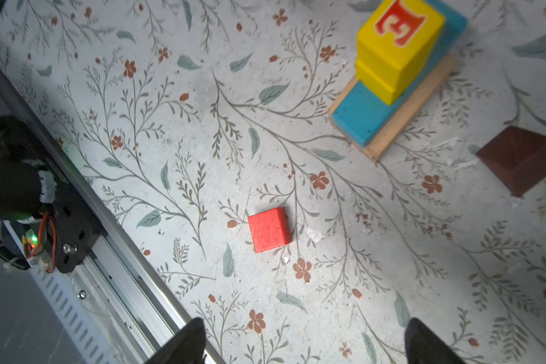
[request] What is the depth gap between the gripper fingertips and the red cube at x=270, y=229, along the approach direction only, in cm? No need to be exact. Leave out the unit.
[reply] 10
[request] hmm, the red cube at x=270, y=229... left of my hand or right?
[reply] left
